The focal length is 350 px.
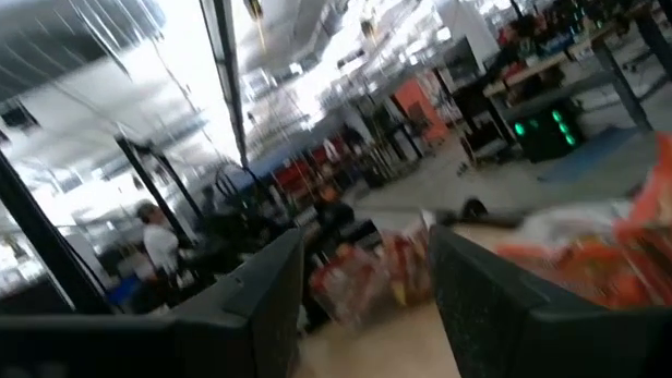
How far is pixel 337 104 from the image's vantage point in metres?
5.46

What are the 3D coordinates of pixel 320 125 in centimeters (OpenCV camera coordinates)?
(-24.8, -97.5, 546.5)

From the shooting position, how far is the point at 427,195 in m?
4.21

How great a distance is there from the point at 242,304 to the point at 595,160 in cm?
318.0

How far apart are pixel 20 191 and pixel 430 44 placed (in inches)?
216.91

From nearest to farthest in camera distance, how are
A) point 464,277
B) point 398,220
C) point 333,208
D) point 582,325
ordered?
point 582,325 → point 464,277 → point 333,208 → point 398,220

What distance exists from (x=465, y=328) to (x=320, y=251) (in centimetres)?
77.7

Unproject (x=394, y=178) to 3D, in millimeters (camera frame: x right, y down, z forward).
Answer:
(924, -175, 5681)

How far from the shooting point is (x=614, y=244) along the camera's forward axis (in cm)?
28.1

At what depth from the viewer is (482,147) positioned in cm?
410.5

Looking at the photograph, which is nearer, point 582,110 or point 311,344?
point 311,344

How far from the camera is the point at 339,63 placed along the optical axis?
5.40m

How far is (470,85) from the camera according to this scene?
3705 millimetres

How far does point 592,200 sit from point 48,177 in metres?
5.39

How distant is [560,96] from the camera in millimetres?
2891

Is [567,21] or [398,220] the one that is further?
[398,220]

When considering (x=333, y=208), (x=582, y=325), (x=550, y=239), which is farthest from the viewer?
(x=333, y=208)

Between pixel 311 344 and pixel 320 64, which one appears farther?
pixel 320 64

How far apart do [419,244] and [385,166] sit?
509.0 cm

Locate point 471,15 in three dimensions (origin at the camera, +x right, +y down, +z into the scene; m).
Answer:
(1.598, -2.045, 4.171)

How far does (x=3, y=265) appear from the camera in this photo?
10.434 feet

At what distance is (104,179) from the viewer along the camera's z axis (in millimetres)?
4397

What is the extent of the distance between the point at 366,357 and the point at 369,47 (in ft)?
17.71
